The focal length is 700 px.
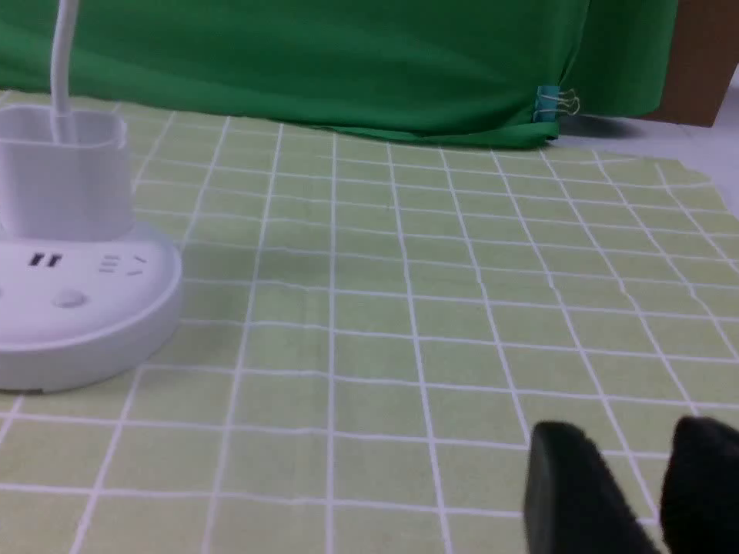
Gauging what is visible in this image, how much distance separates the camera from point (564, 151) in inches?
25.75

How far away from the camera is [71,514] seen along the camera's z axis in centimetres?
27.1

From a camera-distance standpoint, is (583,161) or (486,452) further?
(583,161)

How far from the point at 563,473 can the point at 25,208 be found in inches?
13.45

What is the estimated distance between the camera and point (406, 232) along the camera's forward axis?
488mm

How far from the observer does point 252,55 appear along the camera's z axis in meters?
0.600

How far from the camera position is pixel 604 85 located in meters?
0.657

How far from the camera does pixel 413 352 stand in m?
0.382

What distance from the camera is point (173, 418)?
0.319m

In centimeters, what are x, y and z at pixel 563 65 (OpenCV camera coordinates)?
(17.0, -18.6, 61.9)

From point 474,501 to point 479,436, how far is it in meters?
0.039

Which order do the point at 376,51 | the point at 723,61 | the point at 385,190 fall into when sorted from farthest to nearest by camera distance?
the point at 723,61, the point at 376,51, the point at 385,190

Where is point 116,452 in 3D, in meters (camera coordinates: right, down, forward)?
(-0.109, 0.076, 0.298)

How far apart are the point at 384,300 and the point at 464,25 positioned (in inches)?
11.67

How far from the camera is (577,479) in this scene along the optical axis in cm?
9.7

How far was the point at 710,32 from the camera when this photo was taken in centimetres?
69.2

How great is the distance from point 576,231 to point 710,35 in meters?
0.319

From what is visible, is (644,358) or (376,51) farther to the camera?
(376,51)

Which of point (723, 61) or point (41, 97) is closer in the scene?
point (41, 97)

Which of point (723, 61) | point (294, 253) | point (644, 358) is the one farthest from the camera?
point (723, 61)

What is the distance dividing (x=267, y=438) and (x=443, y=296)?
0.159 metres

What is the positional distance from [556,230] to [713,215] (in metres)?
0.155

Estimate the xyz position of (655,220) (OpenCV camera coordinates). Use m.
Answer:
(0.226, -0.045, 0.558)
